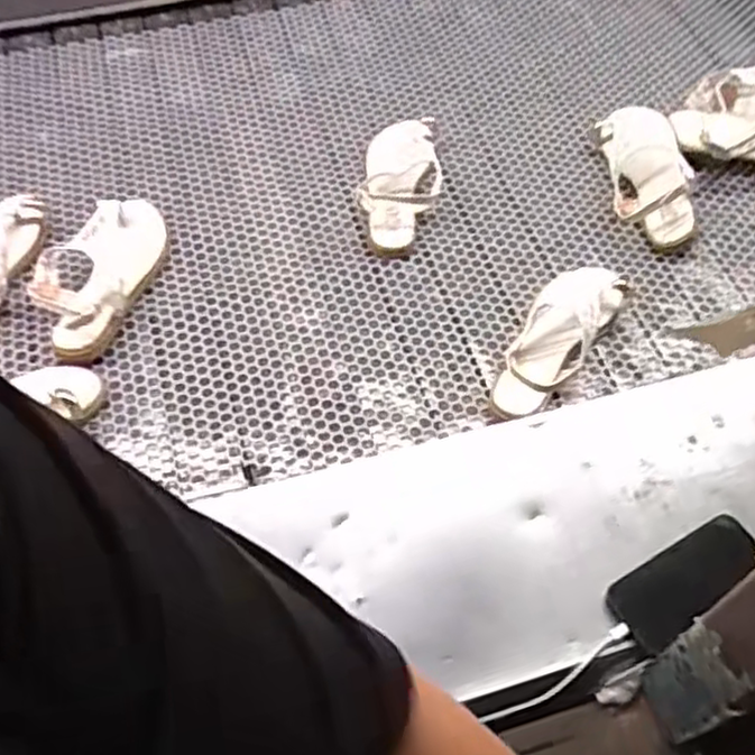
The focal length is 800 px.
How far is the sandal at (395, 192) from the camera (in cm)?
100.1
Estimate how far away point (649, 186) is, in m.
0.946
